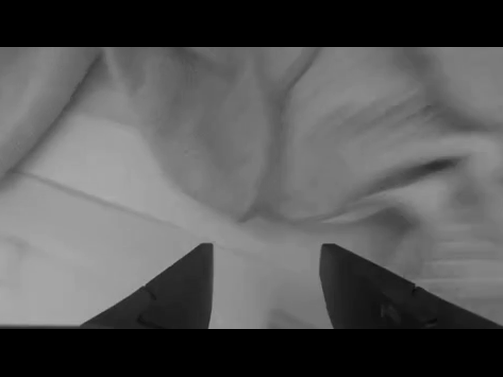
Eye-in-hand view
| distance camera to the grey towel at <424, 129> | 153 mm. |
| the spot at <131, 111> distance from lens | 171 mm. |
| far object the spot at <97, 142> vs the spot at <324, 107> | The spot at <97, 142>. |
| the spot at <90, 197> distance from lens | 194 mm. |
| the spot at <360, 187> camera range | 159 mm. |
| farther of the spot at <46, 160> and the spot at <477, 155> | The spot at <46, 160>. |
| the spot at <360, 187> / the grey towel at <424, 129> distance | 36 mm. |
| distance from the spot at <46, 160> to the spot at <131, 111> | 74 mm. |
